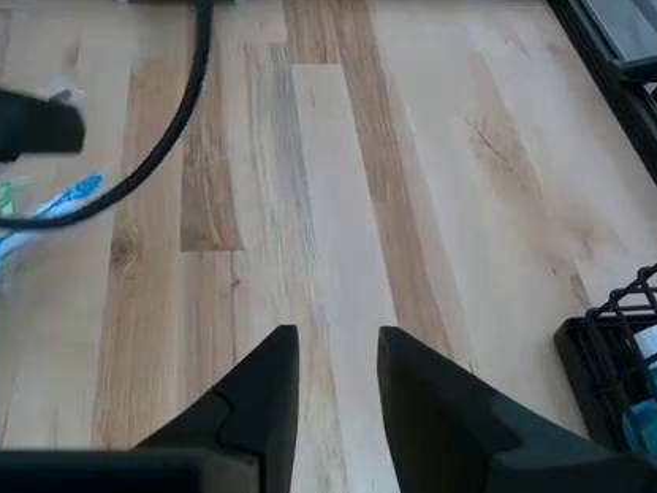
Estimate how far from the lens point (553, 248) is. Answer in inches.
Point (553, 248) sits about 14.4 in away.
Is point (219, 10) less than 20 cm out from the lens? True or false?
False.
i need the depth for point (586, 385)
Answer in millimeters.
297 mm, roughly.
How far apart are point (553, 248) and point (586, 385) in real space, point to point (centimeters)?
About 10.4 cm.
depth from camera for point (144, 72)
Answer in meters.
Point (144, 72) sits about 0.408 m away.
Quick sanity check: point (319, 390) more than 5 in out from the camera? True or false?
True.
